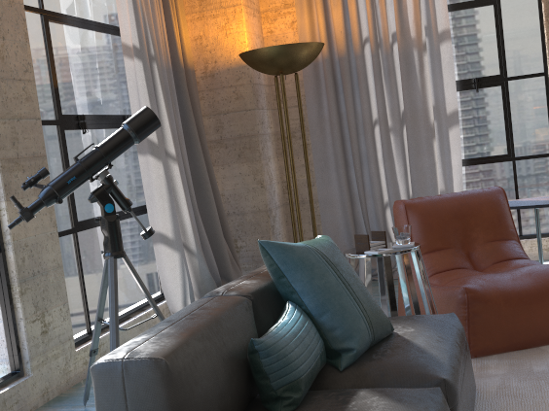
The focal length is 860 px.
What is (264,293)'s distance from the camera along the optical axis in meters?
2.97

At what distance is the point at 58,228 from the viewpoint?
189 inches

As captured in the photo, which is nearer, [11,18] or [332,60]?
[11,18]

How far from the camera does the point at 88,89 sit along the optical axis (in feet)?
17.5

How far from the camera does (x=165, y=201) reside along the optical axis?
5678mm

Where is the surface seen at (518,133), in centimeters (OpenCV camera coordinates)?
(191, -56, 683)

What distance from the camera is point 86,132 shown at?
17.2 feet

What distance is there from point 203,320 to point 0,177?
2.10 meters

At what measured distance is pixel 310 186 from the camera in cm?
630

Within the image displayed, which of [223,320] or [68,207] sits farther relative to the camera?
[68,207]

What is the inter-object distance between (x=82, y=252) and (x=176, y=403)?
121 inches

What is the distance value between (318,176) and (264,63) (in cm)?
129

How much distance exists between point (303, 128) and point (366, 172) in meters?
0.89

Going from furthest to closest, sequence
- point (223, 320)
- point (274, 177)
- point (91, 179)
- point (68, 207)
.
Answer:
point (274, 177) > point (68, 207) > point (91, 179) > point (223, 320)

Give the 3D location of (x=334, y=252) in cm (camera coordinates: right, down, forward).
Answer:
(22, 17, 321)

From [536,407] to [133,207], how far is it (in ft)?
10.5

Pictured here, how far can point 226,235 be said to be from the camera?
642 cm

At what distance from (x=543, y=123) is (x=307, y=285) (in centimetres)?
439

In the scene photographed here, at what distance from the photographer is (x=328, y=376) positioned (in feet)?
9.38

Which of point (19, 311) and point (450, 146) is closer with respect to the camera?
point (19, 311)

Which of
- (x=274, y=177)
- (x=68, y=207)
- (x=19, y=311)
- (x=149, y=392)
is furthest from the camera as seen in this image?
(x=274, y=177)

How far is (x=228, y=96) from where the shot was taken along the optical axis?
6.79 meters

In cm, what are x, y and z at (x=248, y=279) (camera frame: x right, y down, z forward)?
(-9, 27, 311)
